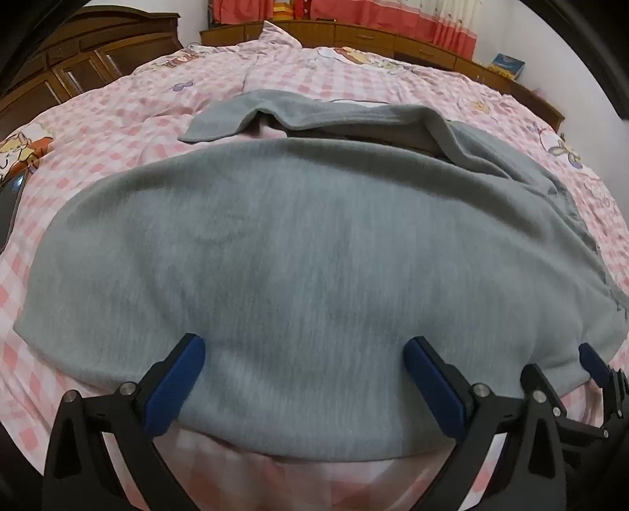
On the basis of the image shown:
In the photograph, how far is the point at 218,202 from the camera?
0.115m

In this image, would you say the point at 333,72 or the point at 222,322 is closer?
the point at 222,322

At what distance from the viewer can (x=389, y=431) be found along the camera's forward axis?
7.5cm

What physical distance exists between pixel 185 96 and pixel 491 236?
1.463 ft

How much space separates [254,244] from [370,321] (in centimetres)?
5.9

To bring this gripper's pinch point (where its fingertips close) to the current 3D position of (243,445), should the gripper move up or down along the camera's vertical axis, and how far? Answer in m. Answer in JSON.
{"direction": "down", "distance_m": 0.033}

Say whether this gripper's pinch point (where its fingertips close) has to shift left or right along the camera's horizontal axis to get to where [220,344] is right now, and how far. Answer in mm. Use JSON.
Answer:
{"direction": "left", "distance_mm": 34}

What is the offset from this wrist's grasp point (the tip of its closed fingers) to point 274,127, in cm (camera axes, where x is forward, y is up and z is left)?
(4.7, 15.3, 2.5)

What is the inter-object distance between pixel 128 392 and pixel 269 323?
5.9 cm

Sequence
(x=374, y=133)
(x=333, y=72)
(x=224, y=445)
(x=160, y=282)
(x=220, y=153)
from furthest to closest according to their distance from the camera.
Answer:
(x=333, y=72) → (x=374, y=133) → (x=220, y=153) → (x=160, y=282) → (x=224, y=445)

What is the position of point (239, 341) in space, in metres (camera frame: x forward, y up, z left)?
(0.090, -0.029, 0.026)

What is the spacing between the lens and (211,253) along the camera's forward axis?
10.3cm

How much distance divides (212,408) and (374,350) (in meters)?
0.067

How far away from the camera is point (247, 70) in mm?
342

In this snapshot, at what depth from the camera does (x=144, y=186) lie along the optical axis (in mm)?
117

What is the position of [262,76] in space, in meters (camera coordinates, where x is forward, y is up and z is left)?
(0.308, 0.327, 0.073)

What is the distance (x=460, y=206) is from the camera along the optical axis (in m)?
0.124

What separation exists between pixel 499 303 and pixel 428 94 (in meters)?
0.460

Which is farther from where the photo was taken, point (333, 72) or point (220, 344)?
point (333, 72)

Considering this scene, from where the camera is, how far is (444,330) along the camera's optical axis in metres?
0.090

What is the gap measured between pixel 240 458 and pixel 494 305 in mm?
135

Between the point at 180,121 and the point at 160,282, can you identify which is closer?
the point at 160,282

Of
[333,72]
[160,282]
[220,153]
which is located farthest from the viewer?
[333,72]

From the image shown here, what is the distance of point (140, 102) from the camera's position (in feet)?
0.904

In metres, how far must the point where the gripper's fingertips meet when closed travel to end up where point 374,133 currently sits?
0.165

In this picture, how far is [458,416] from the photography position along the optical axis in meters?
0.049

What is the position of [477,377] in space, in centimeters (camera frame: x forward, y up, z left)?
(8.1, -5.0, -7.9)
